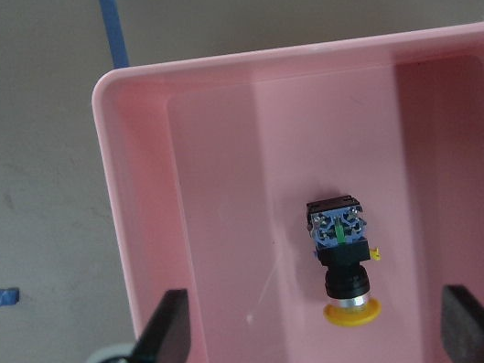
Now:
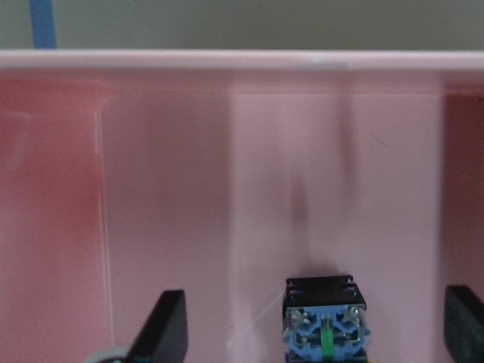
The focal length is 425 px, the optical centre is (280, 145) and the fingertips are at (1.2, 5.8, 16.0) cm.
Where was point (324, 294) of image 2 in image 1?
[333, 204]
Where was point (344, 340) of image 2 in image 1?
[350, 231]
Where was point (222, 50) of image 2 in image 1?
[242, 54]
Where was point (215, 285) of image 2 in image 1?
[258, 216]
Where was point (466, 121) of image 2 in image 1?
[411, 80]
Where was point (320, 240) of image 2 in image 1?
[326, 175]
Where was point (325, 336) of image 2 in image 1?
[338, 230]
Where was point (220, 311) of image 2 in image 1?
[264, 233]
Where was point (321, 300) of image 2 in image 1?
[332, 206]
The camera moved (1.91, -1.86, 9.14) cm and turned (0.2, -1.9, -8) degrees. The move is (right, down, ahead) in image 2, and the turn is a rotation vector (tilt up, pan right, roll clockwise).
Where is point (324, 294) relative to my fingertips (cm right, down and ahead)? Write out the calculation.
Match in image 1: (333, 204)
Lens distortion: small
Without the rotation = (333, 204) rotated by (-0.2, 1.9, 8) degrees = (338, 214)
Disparity in y = 214 - 294 = -80 px
Pixels from centre = 214 - 145 = 69 px
Depth = (focal length · move down - pixels from centre · move ahead) / disparity = (425 · (-1.86) - 69 · 9.14) / (-80) = (-790.5 - 630.66) / (-80) = -1421.16 / (-80) = 17.8 cm
Right of the camera = (x - centre x) · depth / focal length = (324 - 280) · 17.8 / 425 = 1.8 cm
Down from the camera = (y - centre y) · depth / focal length = (294 - 145) · 17.8 / 425 = 6.2 cm
From the fingertips = (right, down, depth) - fingertips = (1.8, 6.2, 17.8) - (1.2, 5.8, 16.0) = (0.6, 0.4, 1.8) cm
Between the fingers? no
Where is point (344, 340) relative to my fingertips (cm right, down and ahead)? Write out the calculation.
Match in image 1: (350, 231)
Lens distortion: small
Without the rotation = (350, 231) rotated by (-0.2, 1.9, 8) degrees = (352, 243)
Disparity in y = 243 - 340 = -97 px
Pixels from centre = 243 - 145 = 98 px
Depth = (focal length · move down - pixels from centre · move ahead) / disparity = (425 · (-1.86) - 98 · 9.14) / (-97) = (-790.5 - 895.72) / (-97) = -1686.22 / (-97) = 17.4 cm
Right of the camera = (x - centre x) · depth / focal length = (344 - 280) · 17.4 / 425 = 2.6 cm
Down from the camera = (y - centre y) · depth / focal length = (340 - 145) · 17.4 / 425 = 8.0 cm
From the fingertips = (right, down, depth) - fingertips = (2.6, 8.0, 17.4) - (1.2, 5.8, 16.0) = (1.4, 2.2, 1.4) cm
Between the fingers? no
